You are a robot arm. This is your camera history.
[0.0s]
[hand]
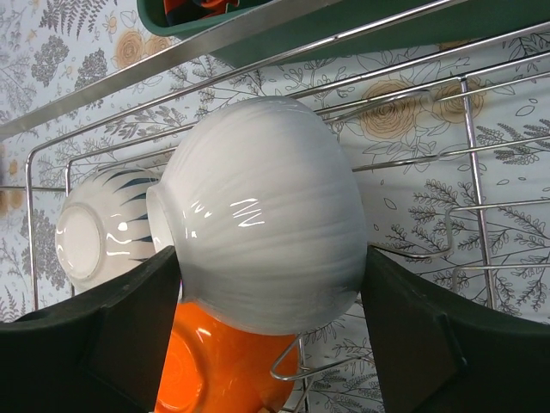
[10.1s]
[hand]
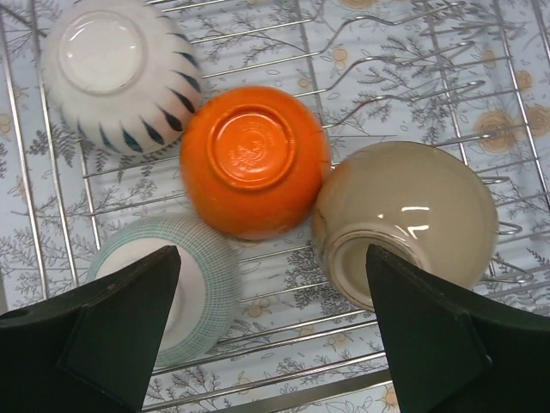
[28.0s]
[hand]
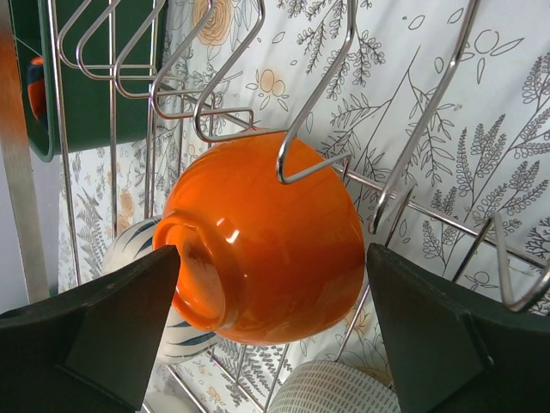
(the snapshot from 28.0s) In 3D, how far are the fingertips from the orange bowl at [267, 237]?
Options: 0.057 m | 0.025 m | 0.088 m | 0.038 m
0.025 m
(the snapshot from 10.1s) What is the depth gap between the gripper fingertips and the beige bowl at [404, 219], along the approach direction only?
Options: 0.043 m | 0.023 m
0.023 m
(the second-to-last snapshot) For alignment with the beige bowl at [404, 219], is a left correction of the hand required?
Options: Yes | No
No
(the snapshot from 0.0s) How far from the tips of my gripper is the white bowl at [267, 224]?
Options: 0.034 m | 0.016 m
0.034 m
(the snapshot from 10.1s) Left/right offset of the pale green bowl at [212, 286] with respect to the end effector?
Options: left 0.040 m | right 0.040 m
left 0.040 m
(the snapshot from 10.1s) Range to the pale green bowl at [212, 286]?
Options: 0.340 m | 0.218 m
0.218 m
